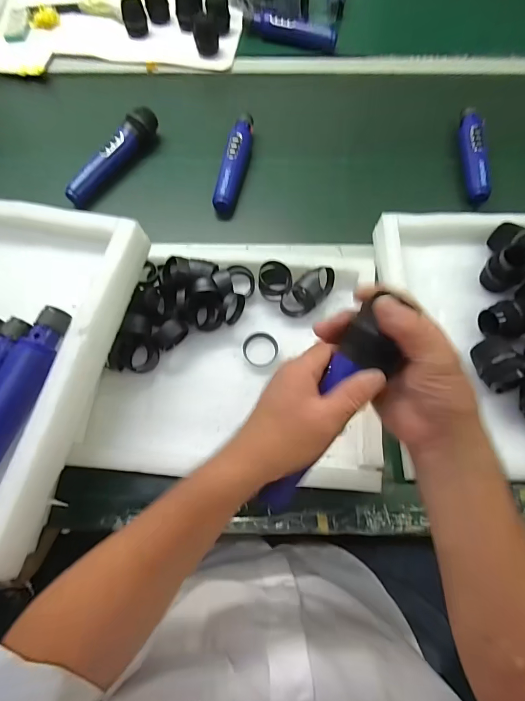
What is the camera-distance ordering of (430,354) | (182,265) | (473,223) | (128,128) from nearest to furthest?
1. (430,354)
2. (182,265)
3. (473,223)
4. (128,128)

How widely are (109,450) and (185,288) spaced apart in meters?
0.208

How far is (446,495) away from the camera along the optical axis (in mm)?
275

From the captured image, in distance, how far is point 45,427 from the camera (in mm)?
328

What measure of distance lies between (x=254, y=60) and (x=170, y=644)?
898mm

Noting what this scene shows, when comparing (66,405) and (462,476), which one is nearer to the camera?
(462,476)

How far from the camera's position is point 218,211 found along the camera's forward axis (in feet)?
1.891

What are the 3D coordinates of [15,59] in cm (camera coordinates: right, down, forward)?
(-45.9, -54.1, 69.2)

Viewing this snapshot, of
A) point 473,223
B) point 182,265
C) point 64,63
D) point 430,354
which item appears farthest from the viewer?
point 64,63

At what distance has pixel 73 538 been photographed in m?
0.417

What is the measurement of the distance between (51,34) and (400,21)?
2.413 ft

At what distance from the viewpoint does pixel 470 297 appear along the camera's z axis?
493 mm

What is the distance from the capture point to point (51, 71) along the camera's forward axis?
2.246 feet

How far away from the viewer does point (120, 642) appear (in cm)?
27.7

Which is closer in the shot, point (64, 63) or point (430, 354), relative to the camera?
point (430, 354)

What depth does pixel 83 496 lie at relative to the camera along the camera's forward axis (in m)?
0.423

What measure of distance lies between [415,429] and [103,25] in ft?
2.998

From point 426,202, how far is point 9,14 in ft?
2.816

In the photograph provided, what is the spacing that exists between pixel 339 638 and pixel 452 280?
1.437 ft

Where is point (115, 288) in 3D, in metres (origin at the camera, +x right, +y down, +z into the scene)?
(-0.152, -0.064, 0.384)

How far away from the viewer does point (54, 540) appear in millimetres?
408

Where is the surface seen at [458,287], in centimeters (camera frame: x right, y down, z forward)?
(26.5, -8.6, 50.3)
